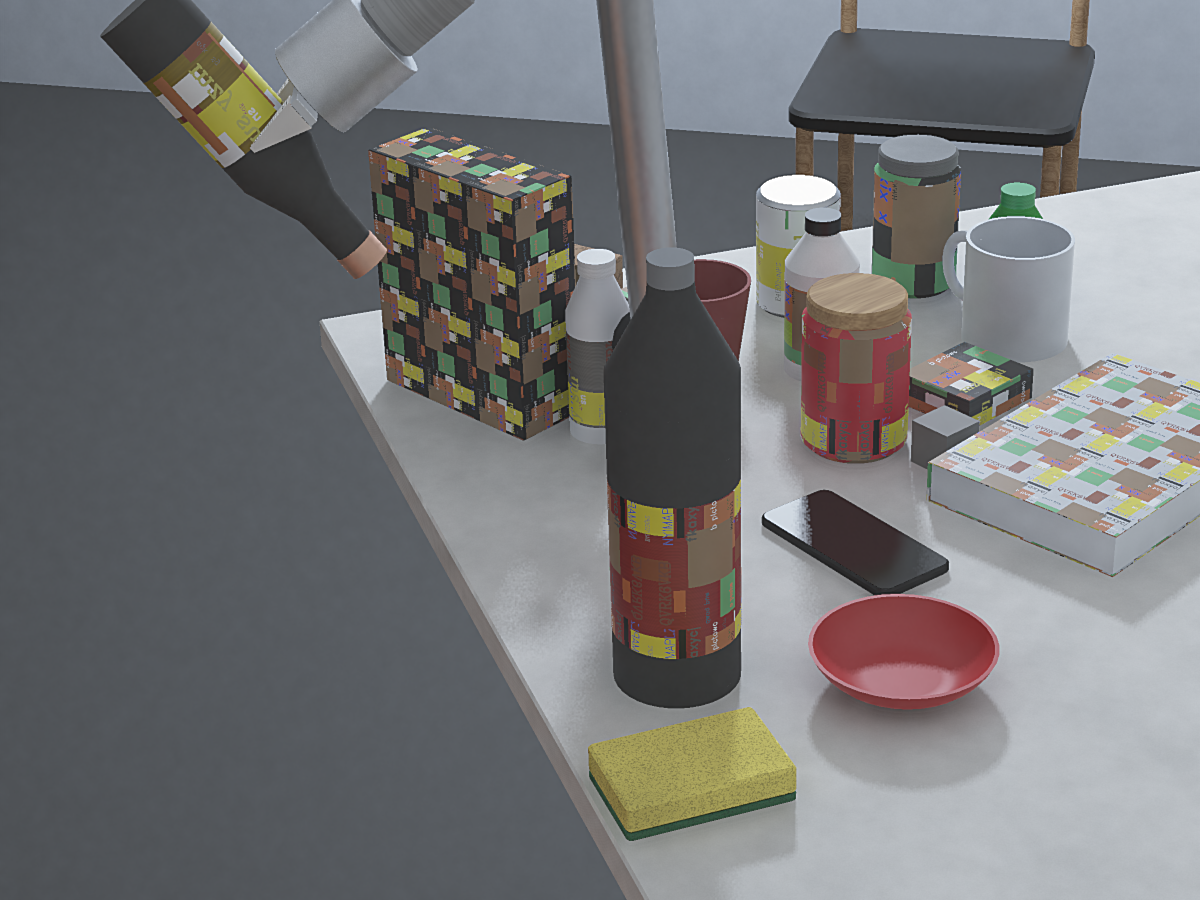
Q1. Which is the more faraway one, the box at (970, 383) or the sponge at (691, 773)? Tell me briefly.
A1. That's the box.

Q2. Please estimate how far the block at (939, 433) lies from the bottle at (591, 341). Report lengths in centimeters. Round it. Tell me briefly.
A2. Looks like 28cm.

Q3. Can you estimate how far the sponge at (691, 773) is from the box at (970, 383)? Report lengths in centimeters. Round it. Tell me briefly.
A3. Roughly 57cm in a straight line.

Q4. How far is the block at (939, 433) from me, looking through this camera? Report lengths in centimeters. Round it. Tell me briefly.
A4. I'd estimate 185cm.

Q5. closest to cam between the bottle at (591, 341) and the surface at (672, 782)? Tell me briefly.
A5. The surface at (672, 782), I think.

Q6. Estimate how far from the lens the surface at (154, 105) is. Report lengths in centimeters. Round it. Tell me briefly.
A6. The camera is 510cm from the surface at (154, 105).

